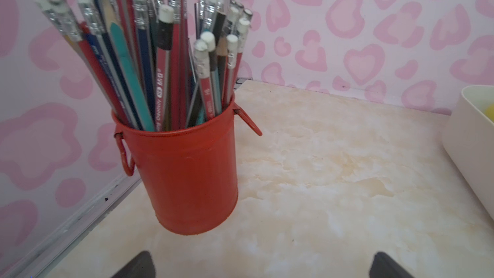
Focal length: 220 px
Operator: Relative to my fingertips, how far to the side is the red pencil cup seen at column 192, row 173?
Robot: left: 5.5 centimeters
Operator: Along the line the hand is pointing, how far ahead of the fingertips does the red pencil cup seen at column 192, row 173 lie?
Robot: about 8.2 centimeters
